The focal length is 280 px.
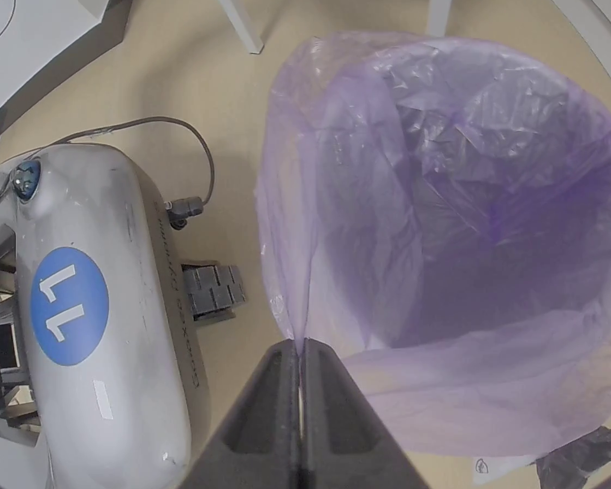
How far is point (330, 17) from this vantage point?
17.64 inches

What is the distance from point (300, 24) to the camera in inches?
18.13

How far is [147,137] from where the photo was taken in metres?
0.508

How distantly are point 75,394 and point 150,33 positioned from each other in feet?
2.717

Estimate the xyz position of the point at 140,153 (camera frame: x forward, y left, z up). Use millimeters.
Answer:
(507, 340, 177)

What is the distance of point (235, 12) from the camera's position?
1.187 ft

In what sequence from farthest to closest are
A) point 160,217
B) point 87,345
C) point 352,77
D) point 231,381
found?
1. point 231,381
2. point 160,217
3. point 87,345
4. point 352,77

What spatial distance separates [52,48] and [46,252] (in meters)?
0.860

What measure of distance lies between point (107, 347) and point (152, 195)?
150mm

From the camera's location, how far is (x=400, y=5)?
0.418m

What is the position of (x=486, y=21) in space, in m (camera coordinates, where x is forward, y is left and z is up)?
(0.375, -0.353, 0.402)

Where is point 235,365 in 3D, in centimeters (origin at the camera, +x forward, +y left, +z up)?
(41.1, 10.4, -18.5)

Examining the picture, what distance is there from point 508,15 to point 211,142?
633mm

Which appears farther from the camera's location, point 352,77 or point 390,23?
point 390,23

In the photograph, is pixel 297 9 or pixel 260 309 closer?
pixel 260 309

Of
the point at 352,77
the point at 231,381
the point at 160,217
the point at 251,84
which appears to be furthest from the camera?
the point at 251,84

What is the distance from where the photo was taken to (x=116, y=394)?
0.171m

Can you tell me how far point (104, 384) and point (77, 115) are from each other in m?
0.787

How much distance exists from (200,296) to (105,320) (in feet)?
0.421

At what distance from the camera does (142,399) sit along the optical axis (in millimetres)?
177

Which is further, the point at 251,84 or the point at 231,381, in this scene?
the point at 251,84

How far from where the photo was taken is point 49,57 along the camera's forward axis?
1.778 feet

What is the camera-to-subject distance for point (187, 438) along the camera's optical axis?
0.625 feet
